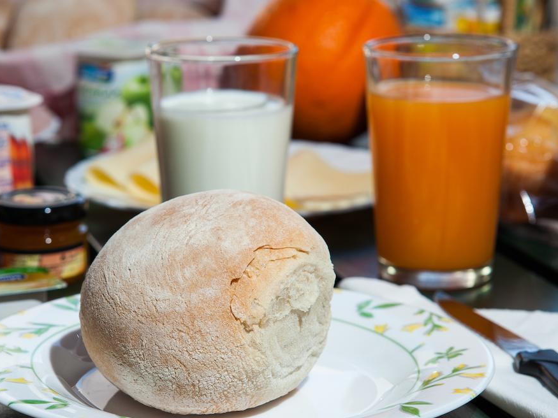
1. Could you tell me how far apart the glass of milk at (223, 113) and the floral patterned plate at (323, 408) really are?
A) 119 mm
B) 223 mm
B
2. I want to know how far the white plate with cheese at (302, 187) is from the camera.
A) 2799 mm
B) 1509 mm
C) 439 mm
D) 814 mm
D
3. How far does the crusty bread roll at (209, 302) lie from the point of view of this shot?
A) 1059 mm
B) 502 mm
B
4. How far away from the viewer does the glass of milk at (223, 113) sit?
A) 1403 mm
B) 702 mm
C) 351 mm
B
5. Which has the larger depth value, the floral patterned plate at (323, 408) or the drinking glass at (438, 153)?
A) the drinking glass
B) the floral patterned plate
A
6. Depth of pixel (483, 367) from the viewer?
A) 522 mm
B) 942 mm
A
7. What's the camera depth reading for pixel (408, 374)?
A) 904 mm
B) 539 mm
B
